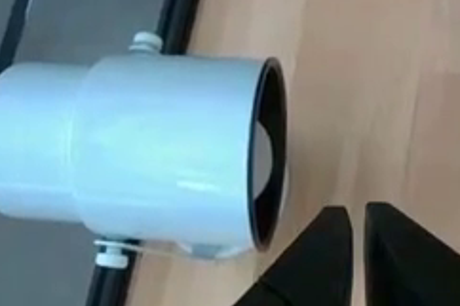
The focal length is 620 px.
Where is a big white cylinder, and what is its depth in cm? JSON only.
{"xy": [132, 147], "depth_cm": 30.2}
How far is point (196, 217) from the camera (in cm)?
30.9
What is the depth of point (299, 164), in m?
0.432
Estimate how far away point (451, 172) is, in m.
0.391
